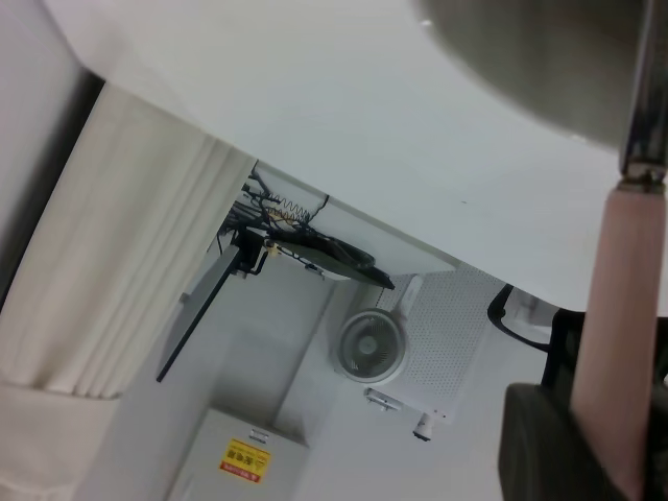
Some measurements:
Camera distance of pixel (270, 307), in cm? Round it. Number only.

303

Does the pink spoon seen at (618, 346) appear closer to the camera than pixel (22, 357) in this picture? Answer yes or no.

yes

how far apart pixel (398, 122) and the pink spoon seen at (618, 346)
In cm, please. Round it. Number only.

33

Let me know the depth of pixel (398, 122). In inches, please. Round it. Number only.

16

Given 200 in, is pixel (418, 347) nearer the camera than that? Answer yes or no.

yes

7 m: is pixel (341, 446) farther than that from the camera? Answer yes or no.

no

